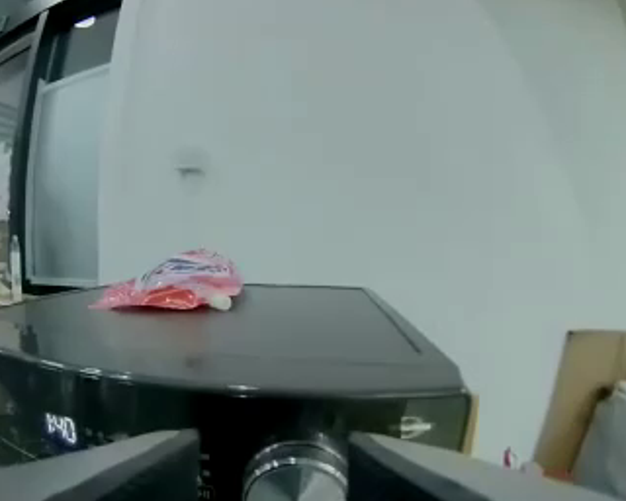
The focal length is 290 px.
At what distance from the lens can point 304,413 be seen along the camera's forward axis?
0.150m

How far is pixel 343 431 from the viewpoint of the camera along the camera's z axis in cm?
14.8

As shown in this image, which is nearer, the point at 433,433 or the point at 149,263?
the point at 433,433

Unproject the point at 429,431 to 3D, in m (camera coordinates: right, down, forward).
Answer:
(0.071, 0.103, 0.152)

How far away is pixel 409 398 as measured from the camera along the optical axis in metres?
0.153

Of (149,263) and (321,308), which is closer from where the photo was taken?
(321,308)

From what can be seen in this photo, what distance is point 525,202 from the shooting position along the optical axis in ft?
2.964

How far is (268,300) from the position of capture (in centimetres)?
44.4

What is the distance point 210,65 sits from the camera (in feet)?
3.010

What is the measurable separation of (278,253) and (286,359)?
75.6 centimetres

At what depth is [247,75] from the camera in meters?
0.915

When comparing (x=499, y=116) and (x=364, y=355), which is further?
(x=499, y=116)

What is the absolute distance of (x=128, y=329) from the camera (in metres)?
0.250

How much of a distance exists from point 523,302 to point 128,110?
4.994 ft

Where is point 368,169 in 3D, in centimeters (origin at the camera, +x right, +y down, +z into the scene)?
(17.1, -24.7, 90.8)

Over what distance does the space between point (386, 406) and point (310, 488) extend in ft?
0.201

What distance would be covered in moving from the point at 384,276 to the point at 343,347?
29.15 inches
